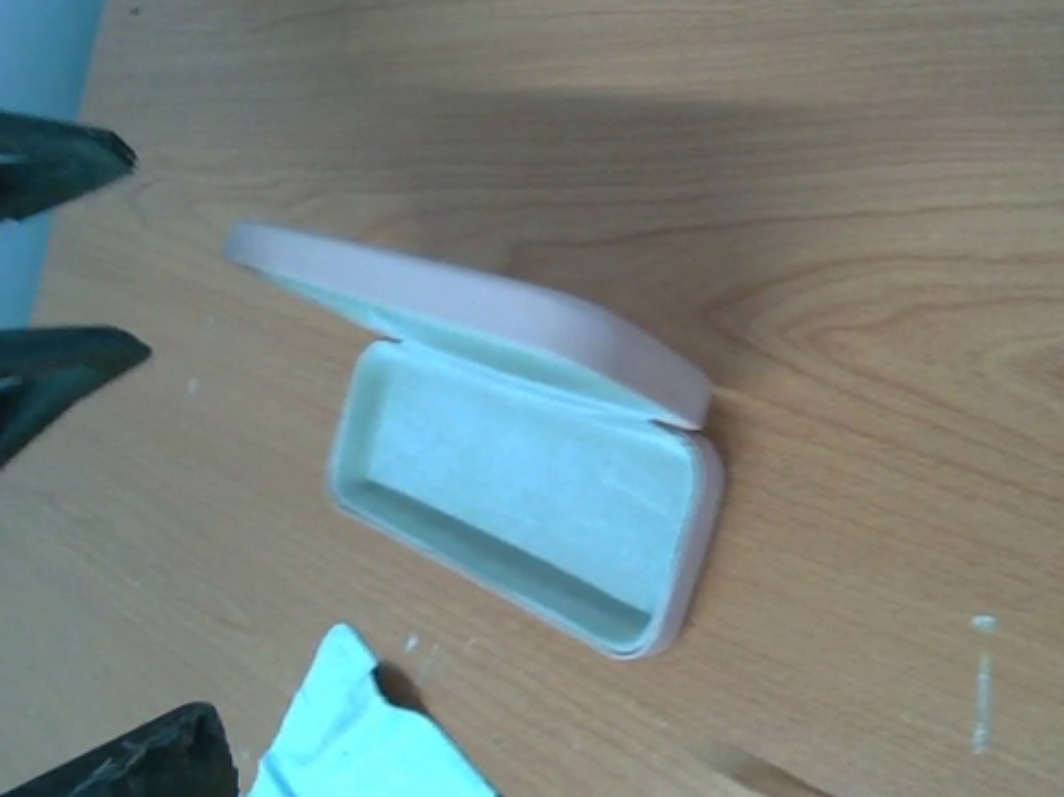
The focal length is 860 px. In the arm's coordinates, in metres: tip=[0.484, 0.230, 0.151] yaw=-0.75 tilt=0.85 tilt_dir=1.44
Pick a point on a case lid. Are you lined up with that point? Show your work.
Case lid: pixel (538, 335)
Going straight down, the gripper lands at: (971, 670)
Error right in the image ≈ -0.066 m
Error up in the image ≈ 0.075 m
Image right, in the arm's axes = (cos(yaw), sin(yaw)) = (cos(-0.75), sin(-0.75)) = (0.732, -0.682)
Image up, in the arm's axes = (-sin(yaw), cos(yaw)) = (0.682, 0.732)
Move = error right · image right + error up · image up = -0.066 · (0.732, -0.682) + 0.075 · (0.682, 0.732) = (0.003, 0.100) m
Goal = tip + move = (0.484, 0.230) + (0.003, 0.100) = (0.487, 0.330) m
Distance to move = √(0.003² + 0.100²) = 0.100 m
Lined up (within 0.02 m)? 0.100 ≥ 0.02, so no
